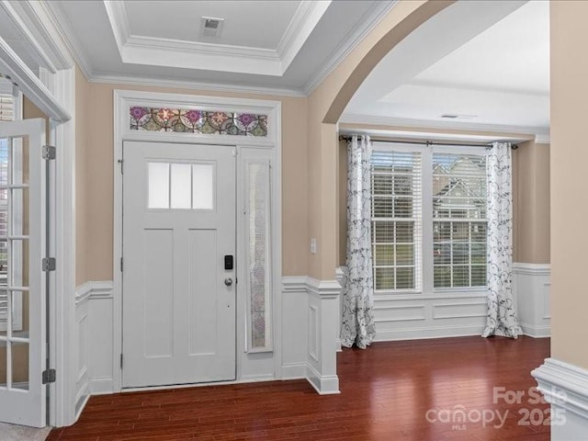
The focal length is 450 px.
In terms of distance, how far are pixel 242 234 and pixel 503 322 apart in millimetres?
3757

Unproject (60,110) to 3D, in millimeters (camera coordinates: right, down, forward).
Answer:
(-1521, -714, 2939)

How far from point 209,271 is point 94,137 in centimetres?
146

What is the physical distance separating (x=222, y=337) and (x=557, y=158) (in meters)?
3.13

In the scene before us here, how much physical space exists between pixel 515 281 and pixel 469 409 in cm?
310

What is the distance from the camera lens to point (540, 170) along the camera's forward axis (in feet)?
19.0

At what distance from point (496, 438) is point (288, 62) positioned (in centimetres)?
303

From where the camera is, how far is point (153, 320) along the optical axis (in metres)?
3.83

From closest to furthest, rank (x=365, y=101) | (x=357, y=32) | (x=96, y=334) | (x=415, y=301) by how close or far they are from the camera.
(x=357, y=32) < (x=96, y=334) < (x=365, y=101) < (x=415, y=301)

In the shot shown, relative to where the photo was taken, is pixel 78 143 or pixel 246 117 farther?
pixel 246 117

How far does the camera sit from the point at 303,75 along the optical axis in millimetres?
3785

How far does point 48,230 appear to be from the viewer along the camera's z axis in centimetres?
308

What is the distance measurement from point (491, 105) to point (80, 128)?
4135 millimetres

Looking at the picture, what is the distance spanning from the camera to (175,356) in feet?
12.7

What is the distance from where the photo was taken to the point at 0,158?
3.12 meters

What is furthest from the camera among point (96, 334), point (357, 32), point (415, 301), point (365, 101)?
point (415, 301)

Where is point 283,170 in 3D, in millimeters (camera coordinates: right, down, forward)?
(-96, -456, 4113)

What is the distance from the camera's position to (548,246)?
227 inches

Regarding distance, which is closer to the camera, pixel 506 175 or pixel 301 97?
pixel 301 97

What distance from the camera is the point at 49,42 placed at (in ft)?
8.88

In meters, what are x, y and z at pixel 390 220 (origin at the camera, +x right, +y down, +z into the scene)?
(1.18, 0.01, 5.57)

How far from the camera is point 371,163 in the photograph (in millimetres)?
5520

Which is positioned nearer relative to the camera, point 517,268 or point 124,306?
point 124,306
